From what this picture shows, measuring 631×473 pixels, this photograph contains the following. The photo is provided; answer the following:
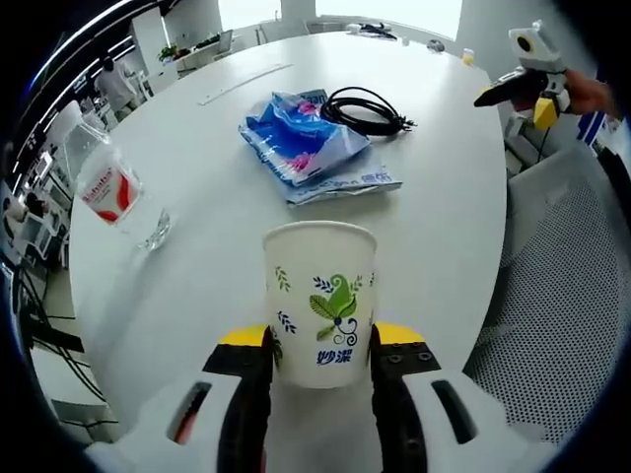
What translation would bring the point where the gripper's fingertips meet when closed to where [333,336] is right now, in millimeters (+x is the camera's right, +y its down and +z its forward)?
(8, -6, -40)

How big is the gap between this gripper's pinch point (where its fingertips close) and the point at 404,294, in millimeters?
71

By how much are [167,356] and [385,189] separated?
250mm

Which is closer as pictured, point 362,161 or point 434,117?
point 362,161

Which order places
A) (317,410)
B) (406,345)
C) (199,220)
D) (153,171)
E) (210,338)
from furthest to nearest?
(153,171) > (199,220) > (210,338) > (317,410) > (406,345)

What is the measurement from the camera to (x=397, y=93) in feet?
1.043

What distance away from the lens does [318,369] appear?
0.266ft

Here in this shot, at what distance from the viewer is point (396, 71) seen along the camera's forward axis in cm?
40.3

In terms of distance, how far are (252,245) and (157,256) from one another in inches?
4.49

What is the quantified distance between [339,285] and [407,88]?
1.494 ft

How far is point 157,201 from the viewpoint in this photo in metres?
0.203

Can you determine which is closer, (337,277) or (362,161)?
(337,277)

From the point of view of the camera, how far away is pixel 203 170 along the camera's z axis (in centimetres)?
22.0

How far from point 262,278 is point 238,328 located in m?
0.045

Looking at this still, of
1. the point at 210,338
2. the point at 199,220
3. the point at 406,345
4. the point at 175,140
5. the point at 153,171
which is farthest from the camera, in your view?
the point at 175,140

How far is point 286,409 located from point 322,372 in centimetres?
7.2

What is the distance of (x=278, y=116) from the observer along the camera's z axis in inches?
8.10

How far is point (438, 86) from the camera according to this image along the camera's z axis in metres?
0.371

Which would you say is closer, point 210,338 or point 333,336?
point 333,336

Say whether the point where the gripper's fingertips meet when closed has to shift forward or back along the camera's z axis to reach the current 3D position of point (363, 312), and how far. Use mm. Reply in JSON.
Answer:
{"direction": "back", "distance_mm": 32}

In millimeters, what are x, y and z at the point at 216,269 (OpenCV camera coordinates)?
(-90, 30, 160)

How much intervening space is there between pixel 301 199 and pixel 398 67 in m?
0.588

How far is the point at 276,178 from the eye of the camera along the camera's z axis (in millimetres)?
191

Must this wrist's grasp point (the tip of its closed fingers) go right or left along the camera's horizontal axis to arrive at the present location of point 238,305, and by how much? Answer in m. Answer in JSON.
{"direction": "left", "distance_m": 0.063}

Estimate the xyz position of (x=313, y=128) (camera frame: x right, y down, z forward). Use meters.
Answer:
(-0.009, -0.103, 0.183)

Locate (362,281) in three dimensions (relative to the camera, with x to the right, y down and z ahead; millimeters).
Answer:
(19, 22, 96)

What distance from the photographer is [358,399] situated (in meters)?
0.111
